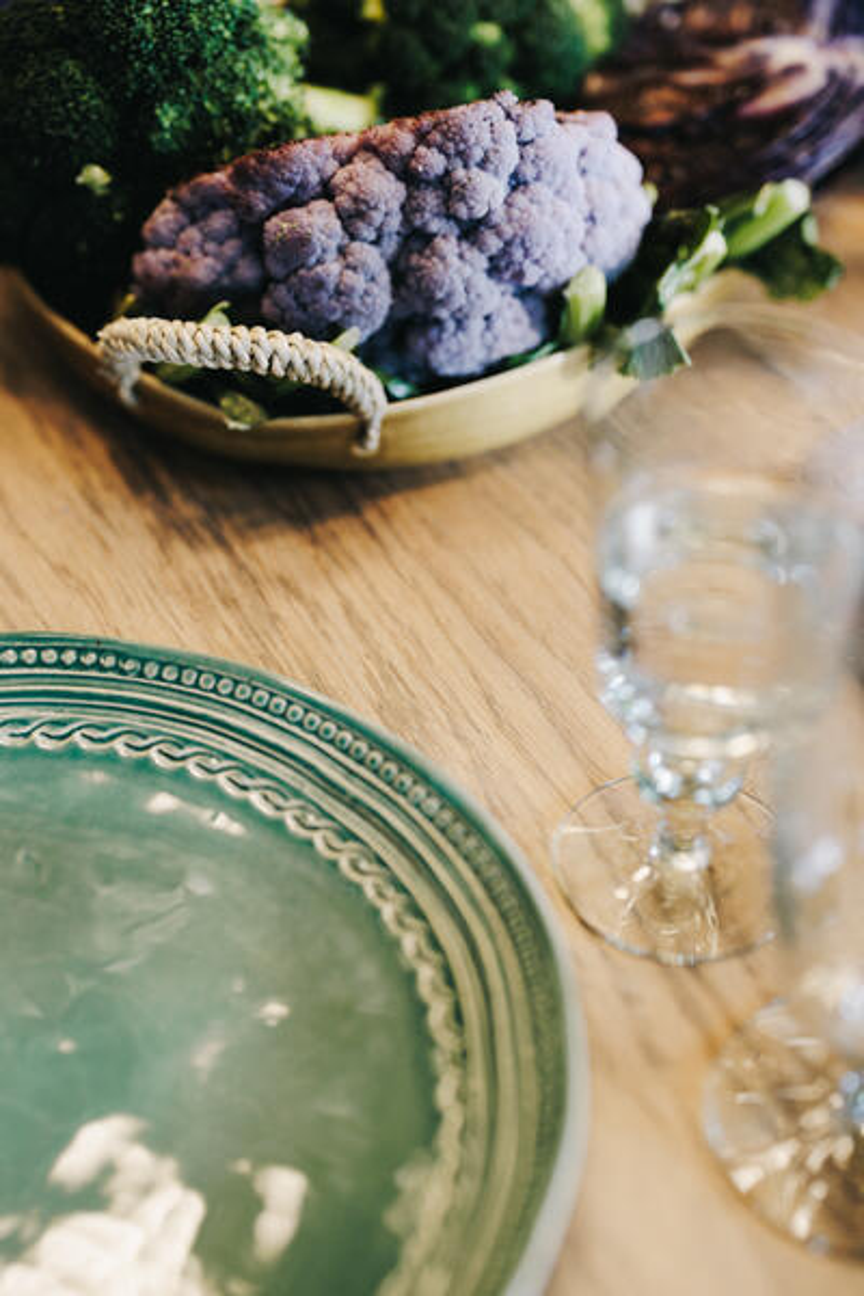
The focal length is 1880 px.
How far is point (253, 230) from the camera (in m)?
0.632
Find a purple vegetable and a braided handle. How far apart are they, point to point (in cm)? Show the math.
Purple vegetable: at (407, 232), depth ≈ 63.0 cm
Braided handle: at (247, 359), depth ≈ 58.7 cm
Difference in the image plane ≈ 7.0 cm
Depth difference = 63.0 - 58.7 = 4.3 cm
Straight-line distance = sqrt(difference in the image plane^2 + depth difference^2) = sqrt(7.0^2 + 4.3^2) = 8.2 cm
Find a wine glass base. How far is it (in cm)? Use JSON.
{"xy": [659, 891], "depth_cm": 52.9}
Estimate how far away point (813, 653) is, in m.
0.474
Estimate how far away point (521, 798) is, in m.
0.555
